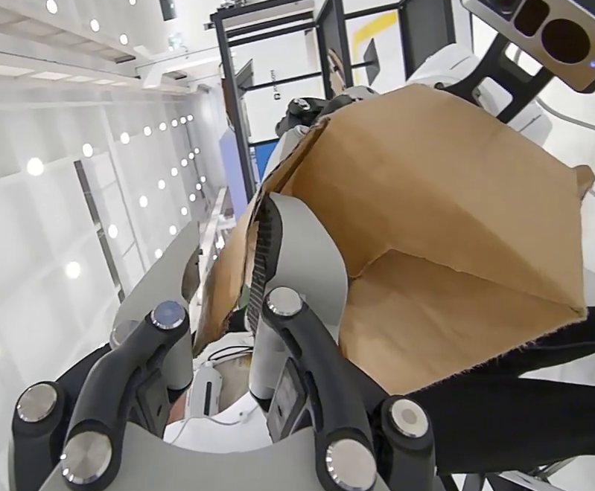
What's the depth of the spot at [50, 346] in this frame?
approximately 157.5 in

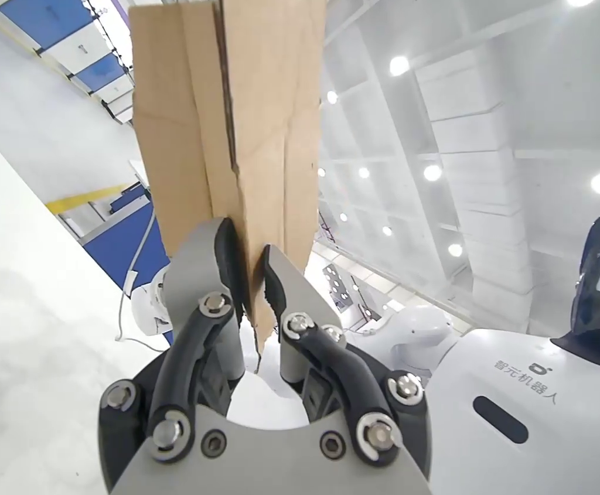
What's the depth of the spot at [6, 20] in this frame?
approximately 101.7 in

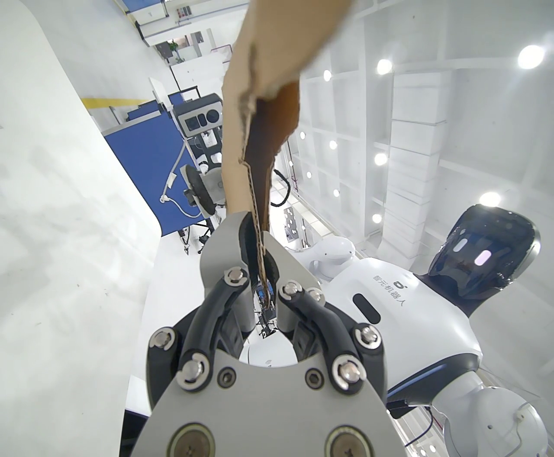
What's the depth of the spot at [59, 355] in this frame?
approximately 8.7 in

